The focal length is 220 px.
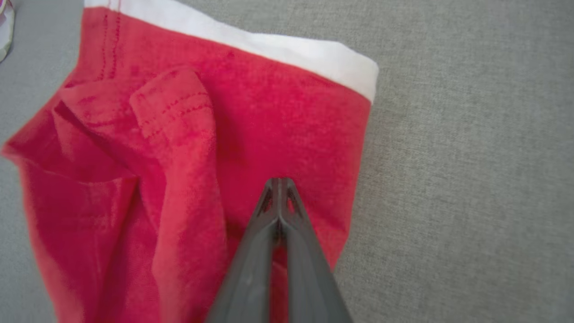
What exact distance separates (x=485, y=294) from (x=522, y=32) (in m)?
0.140

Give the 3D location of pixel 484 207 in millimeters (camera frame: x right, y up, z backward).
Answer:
(92, -22, -97)

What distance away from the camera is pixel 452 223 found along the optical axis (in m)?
0.099

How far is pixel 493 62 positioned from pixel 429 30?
0.038 metres

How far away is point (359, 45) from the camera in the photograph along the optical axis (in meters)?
0.130

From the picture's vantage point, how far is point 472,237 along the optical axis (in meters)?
0.096

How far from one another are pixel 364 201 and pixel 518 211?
0.225 feet

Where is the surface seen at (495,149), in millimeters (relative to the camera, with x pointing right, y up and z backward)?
(102, 5, -102)

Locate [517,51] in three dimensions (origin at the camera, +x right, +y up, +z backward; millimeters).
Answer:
(126, 59, -111)

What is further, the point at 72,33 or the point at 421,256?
the point at 72,33

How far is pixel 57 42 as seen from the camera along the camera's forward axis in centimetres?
20.5

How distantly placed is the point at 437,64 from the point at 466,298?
0.382ft

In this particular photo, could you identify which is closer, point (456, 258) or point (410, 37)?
point (456, 258)

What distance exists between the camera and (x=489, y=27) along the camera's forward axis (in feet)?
0.385

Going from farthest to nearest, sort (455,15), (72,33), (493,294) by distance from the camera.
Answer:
1. (72,33)
2. (455,15)
3. (493,294)

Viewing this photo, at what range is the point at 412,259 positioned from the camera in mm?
99

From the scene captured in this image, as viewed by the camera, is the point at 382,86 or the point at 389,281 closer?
the point at 389,281

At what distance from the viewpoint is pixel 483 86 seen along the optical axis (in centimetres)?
11.0

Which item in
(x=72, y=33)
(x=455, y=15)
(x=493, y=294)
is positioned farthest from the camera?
(x=72, y=33)

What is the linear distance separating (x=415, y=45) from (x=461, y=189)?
0.083 metres

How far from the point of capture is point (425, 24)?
125 mm

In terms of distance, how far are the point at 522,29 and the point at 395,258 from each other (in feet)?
0.476

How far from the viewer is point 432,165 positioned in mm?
106
